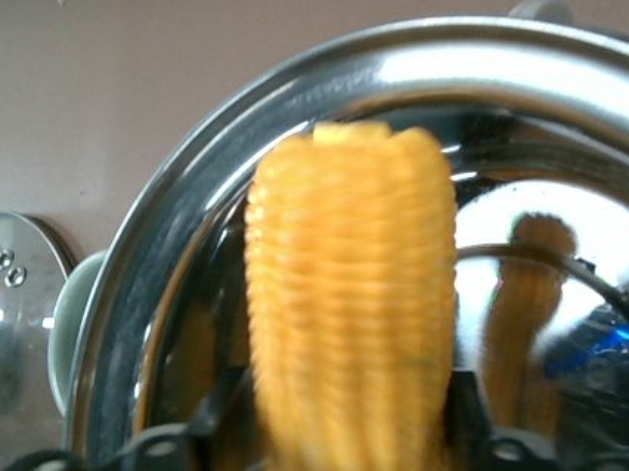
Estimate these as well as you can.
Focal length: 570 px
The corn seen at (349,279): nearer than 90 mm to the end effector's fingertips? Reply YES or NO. YES
